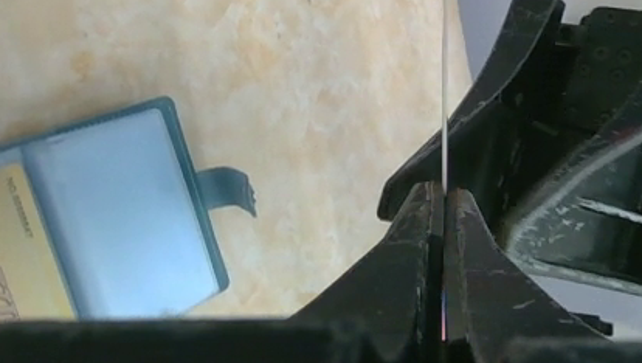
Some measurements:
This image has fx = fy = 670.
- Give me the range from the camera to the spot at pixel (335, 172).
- 0.501 meters
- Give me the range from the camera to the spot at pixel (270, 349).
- 0.034 meters
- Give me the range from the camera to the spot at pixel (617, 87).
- 0.233 meters
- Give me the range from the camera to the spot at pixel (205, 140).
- 0.394 meters
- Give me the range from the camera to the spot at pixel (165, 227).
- 0.333 meters
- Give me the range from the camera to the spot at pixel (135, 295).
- 0.322 meters
